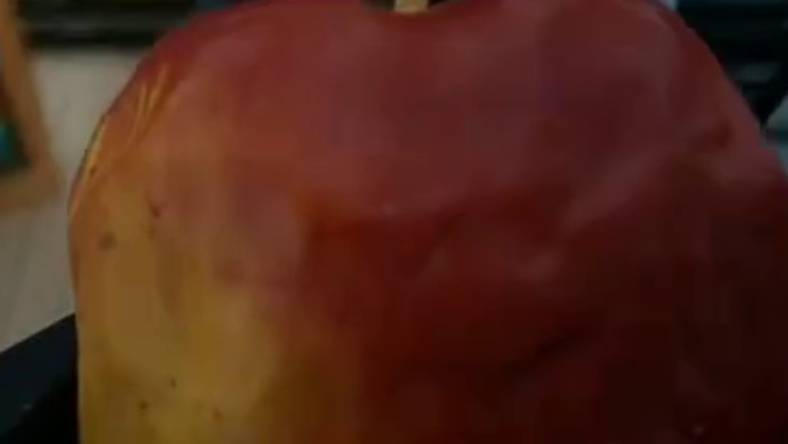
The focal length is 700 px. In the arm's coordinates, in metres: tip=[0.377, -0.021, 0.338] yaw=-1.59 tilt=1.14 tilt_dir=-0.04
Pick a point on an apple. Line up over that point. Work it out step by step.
Apple: pixel (425, 291)
Spot straight below the gripper: (395, 321)
Gap right in the picture ≈ -0.004 m
Gap up in the picture ≈ -0.029 m (measured in the arm's xy plane; from this camera angle, the point appears above the landing spot)
Picture right, in the arm's axes = (cos(yaw), sin(yaw)) = (cos(-1.59), sin(-1.59)) = (-0.019, -1.000)
Picture up, in the arm's axes = (-sin(yaw), cos(yaw)) = (1.000, -0.019)
Move = gap right · picture right + gap up · picture up = -0.004 · (-0.019, -1.000) + (-0.029) · (1.000, -0.019) = (-0.029, 0.005) m
Target = tip + move = (0.377, -0.021) + (-0.029, 0.005) = (0.348, -0.016) m
Length of the move = √((-0.029)² + 0.005²) = 0.029 m
Already lined up (within 0.02 m)? 0.029 ≥ 0.02, so no
